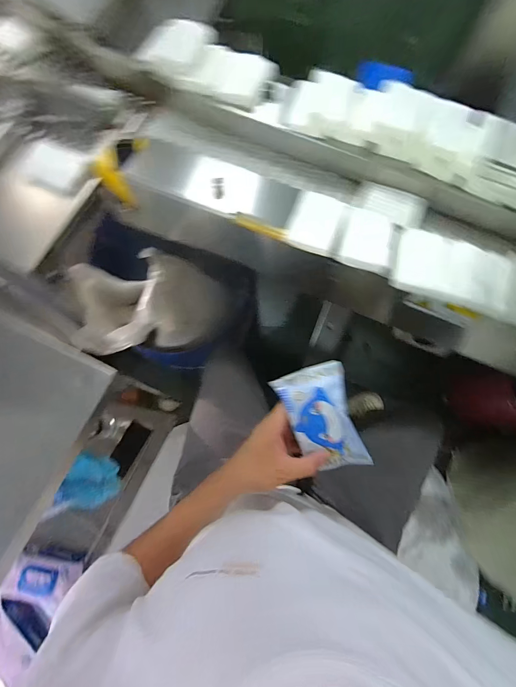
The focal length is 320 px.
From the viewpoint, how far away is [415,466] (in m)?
0.67

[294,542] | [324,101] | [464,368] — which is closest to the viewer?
[294,542]

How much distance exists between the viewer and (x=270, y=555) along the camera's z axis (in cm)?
28.4

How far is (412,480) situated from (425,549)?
2.666ft

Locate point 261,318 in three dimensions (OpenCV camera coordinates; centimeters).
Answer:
(1.7, -10.9, 139.8)

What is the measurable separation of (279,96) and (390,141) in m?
0.22

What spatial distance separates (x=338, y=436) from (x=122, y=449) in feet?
2.53

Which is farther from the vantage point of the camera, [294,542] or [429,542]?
[429,542]

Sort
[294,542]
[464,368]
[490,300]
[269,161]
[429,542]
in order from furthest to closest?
[429,542] → [464,368] → [269,161] → [490,300] → [294,542]

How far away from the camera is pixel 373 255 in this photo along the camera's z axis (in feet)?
1.62

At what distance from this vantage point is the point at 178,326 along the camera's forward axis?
92.8 cm

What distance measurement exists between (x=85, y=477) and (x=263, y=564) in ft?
2.62

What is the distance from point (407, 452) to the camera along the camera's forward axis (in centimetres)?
66.6

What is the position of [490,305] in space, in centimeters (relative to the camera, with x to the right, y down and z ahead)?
(34.1, -5.5, 46.8)

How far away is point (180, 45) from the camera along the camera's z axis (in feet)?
1.89

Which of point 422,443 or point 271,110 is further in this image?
point 422,443

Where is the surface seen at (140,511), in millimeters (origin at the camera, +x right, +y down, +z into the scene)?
(-345, 495, 937)

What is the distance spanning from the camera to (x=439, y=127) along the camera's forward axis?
1.653 ft

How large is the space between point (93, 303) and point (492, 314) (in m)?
0.92

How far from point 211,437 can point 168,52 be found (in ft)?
2.38

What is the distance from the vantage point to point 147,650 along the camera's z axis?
0.682 ft

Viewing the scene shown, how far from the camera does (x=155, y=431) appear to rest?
997 millimetres

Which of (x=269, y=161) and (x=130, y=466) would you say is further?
(x=130, y=466)
